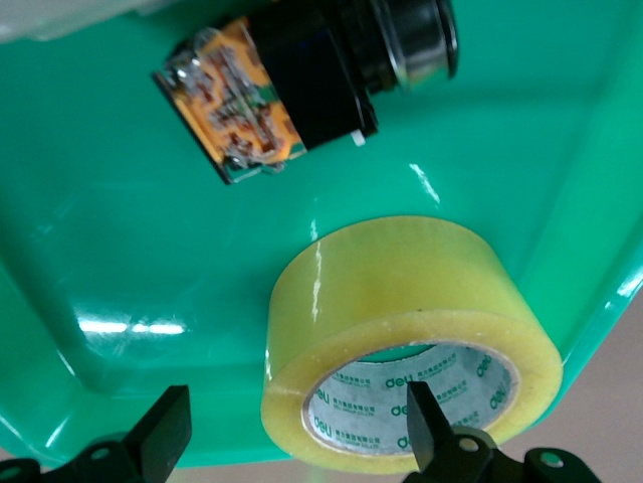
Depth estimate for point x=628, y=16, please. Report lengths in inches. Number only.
4.3
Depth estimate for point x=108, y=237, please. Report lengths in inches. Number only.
5.7
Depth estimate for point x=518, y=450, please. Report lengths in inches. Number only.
11.6
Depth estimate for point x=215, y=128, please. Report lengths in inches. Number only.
3.7
